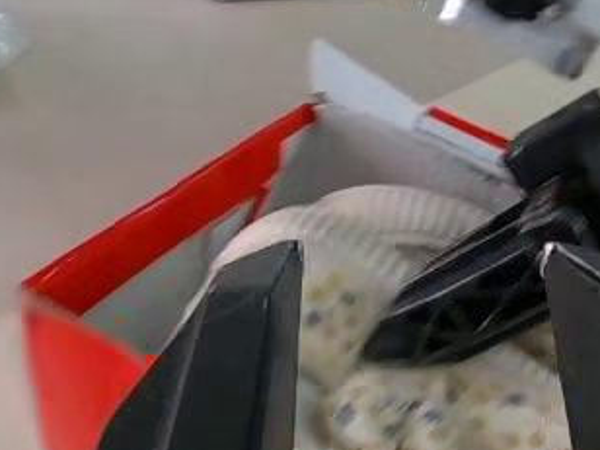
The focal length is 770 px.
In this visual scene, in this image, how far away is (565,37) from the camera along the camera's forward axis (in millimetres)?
184

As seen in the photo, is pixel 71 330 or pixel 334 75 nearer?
pixel 71 330

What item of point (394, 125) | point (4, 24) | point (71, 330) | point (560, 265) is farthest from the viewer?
point (4, 24)

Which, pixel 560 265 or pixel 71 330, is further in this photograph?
pixel 71 330

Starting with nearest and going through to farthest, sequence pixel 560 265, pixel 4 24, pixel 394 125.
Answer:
pixel 560 265
pixel 394 125
pixel 4 24

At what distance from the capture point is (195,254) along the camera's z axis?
255mm

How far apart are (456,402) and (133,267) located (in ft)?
0.333

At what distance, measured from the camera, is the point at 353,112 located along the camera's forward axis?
0.913 ft

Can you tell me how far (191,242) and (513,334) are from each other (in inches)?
4.16

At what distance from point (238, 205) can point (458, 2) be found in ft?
0.372

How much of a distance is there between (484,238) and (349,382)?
0.056 m

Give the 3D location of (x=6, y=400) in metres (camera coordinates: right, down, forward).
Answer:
(-0.095, 0.057, 0.258)

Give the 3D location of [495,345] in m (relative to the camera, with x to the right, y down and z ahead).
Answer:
(0.055, 0.034, 0.210)

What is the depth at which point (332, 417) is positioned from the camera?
0.213 m

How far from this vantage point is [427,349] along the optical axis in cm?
21.3

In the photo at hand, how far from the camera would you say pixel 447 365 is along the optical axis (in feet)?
0.710

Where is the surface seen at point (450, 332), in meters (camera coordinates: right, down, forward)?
(0.042, 0.030, 0.210)

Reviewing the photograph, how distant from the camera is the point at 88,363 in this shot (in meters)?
0.186

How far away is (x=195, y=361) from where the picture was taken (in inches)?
2.80

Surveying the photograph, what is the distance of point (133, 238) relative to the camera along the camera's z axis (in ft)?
0.746

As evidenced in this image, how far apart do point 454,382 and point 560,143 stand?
0.073 m

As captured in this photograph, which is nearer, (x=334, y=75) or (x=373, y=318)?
(x=373, y=318)

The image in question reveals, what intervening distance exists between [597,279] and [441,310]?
0.126m
